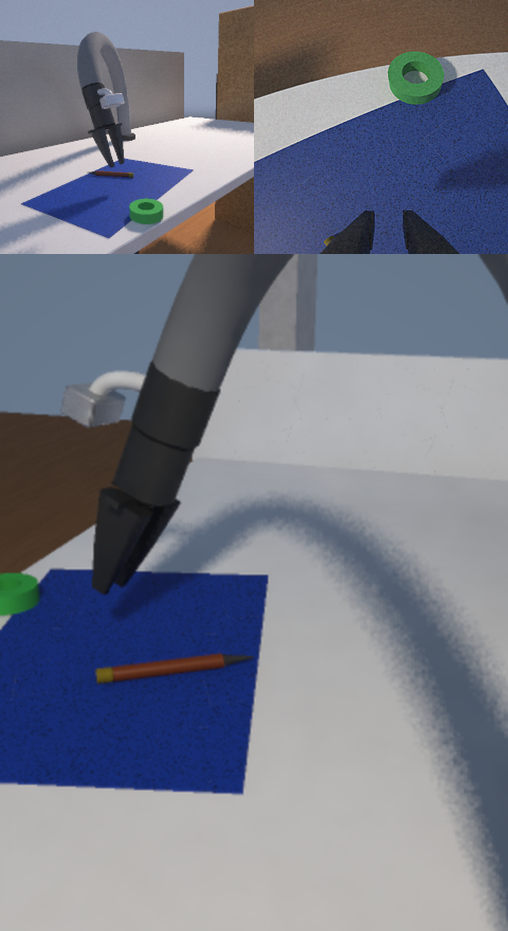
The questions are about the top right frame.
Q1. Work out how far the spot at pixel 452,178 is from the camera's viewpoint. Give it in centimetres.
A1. 18.2

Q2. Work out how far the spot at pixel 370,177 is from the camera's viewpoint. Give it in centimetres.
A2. 19.2

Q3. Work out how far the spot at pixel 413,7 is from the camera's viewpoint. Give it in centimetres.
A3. 129.3

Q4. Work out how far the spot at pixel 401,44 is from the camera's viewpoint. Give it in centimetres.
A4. 115.9

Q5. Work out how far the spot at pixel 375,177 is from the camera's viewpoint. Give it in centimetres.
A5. 19.2

